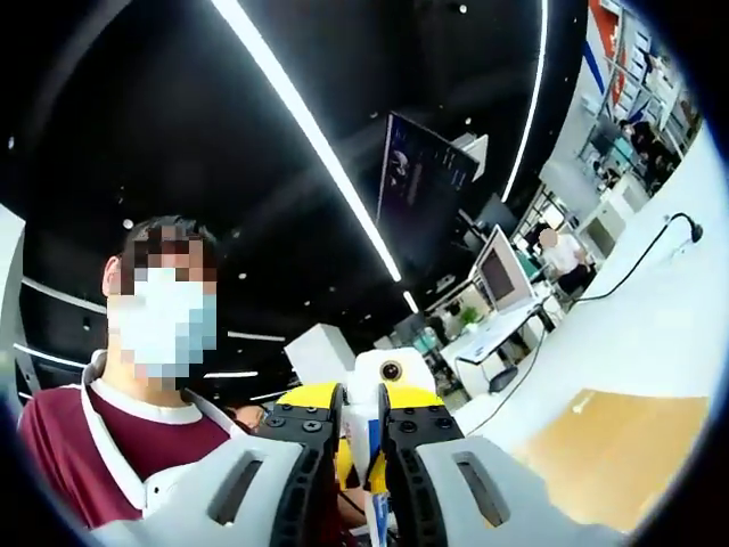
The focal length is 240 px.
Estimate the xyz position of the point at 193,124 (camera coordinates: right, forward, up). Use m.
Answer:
(-1.506, 1.460, 1.357)

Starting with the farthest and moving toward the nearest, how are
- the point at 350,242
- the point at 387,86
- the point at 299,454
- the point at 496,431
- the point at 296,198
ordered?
the point at 350,242 > the point at 296,198 > the point at 387,86 > the point at 496,431 > the point at 299,454

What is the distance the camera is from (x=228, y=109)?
1561 millimetres

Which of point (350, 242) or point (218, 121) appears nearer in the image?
point (218, 121)

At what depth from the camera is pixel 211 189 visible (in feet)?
6.970

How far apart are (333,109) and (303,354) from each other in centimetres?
427.1

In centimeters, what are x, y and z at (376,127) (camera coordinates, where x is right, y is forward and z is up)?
(20.0, 252.6, 179.9)

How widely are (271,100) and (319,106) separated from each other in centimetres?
54.9

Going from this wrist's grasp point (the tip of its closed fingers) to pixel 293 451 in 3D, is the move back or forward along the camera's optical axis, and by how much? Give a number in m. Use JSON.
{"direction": "back", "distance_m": 0.076}

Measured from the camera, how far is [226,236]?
105.82 inches

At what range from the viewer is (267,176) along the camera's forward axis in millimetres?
2362

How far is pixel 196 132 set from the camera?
1547 mm

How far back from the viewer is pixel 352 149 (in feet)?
8.728

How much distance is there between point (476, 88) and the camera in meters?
2.383

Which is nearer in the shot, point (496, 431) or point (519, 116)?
point (496, 431)

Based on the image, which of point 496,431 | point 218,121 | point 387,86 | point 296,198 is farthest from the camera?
point 296,198

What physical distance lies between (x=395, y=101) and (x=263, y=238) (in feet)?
8.012

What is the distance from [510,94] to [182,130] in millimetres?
4598

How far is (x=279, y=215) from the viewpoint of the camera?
2.861 meters

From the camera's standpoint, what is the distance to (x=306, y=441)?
60mm

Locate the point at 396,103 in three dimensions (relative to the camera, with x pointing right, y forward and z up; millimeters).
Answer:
(444, 2332, 2067)

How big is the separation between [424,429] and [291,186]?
113.75 inches

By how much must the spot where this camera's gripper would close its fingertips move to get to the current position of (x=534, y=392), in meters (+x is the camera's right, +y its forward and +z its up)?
(0.335, 0.213, -0.178)

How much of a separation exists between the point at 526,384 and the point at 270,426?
0.562 metres

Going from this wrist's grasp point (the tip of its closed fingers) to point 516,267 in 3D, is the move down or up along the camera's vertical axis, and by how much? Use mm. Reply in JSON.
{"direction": "up", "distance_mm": 80}

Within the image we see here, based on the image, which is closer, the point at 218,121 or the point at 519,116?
the point at 218,121

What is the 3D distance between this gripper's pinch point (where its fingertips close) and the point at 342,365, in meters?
4.450
